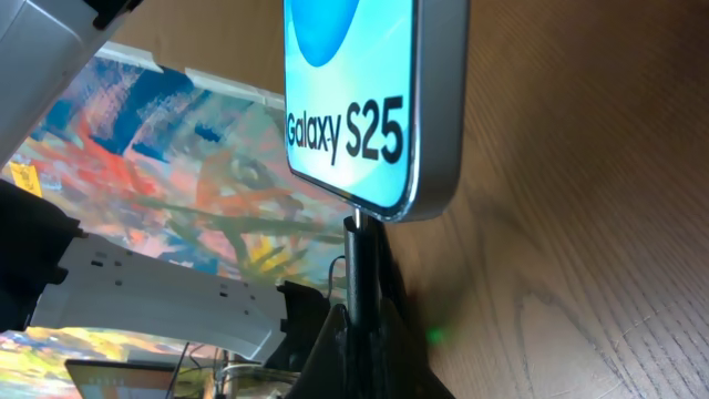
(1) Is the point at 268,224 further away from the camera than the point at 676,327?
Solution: yes
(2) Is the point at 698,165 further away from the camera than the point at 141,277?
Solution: no
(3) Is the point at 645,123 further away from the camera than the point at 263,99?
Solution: no
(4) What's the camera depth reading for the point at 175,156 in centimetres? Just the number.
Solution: 90.5
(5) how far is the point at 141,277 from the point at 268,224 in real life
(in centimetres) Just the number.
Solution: 83.7
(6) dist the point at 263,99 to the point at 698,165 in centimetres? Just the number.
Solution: 75.1
